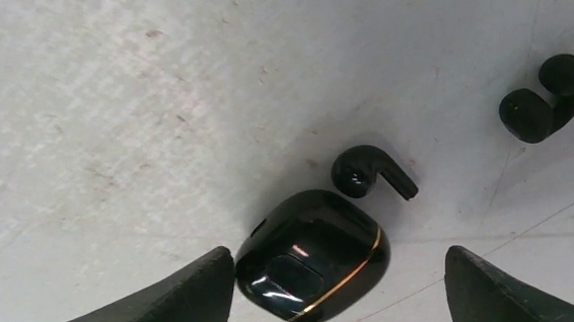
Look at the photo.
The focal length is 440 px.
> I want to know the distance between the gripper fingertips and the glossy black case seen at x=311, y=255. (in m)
It's 0.013 meters.
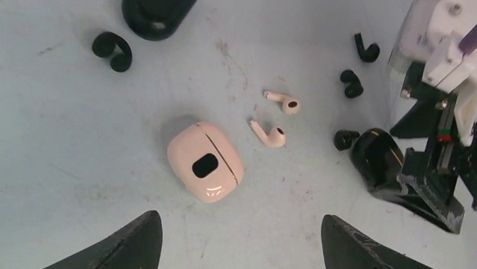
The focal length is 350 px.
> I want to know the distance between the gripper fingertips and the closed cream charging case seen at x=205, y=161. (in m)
It's 0.096 meters.
